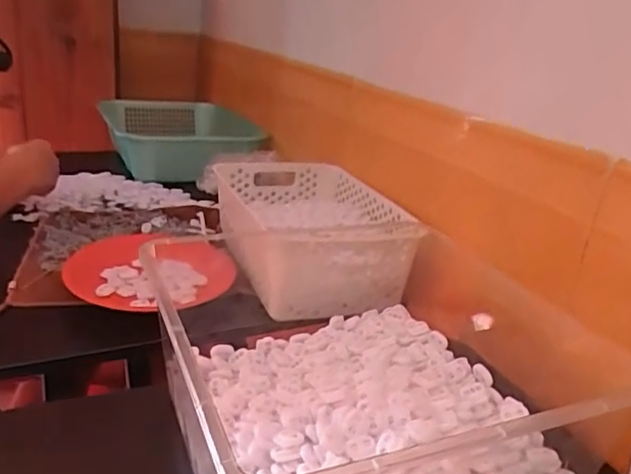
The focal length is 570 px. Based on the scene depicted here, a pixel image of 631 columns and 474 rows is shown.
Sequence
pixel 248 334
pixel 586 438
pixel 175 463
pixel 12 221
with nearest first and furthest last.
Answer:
pixel 586 438 < pixel 175 463 < pixel 248 334 < pixel 12 221

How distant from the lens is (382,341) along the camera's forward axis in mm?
544

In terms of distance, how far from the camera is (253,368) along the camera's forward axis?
0.521 meters

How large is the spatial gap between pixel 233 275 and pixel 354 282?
0.495ft

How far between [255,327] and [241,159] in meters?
0.339

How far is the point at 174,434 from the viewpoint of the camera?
0.548 meters

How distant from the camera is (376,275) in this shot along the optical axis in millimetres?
669

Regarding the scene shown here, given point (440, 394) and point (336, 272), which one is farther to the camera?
point (336, 272)

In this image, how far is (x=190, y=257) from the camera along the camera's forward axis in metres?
0.711

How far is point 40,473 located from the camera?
21.03 inches

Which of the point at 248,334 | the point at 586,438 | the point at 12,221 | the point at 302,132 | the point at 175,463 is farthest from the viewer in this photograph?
the point at 302,132

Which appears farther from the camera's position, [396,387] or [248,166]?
[248,166]

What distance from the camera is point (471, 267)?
0.657 m

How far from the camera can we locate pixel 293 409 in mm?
441

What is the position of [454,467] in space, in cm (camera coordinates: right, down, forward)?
(9.6, 15.8, 38.9)

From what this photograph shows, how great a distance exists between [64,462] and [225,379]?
7.26 inches

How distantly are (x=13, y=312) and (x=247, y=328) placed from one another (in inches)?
9.85

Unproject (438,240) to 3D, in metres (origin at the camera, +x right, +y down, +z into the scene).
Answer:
(0.143, 0.004, 0.660)

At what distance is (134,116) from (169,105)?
10.2 cm

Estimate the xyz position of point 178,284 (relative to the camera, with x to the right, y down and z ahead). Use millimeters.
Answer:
(-162, 57, 671)

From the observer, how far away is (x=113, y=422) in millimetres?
536

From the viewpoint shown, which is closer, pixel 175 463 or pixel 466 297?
pixel 175 463

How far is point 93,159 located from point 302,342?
739mm
